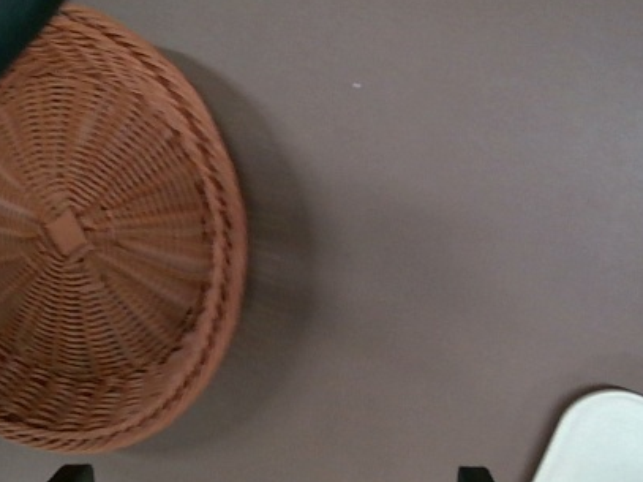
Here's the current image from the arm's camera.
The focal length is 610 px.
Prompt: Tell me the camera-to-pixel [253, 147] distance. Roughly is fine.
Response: 41 centimetres.

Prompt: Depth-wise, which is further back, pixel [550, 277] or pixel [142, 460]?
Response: Pixel [142, 460].

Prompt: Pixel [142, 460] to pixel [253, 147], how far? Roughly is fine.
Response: 25 centimetres.

